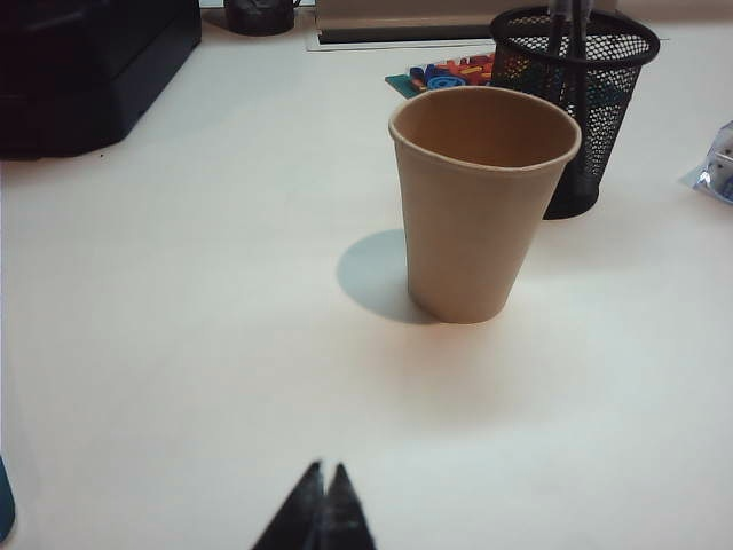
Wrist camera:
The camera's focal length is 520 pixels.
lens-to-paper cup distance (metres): 0.20
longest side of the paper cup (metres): 0.11
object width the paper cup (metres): 0.06
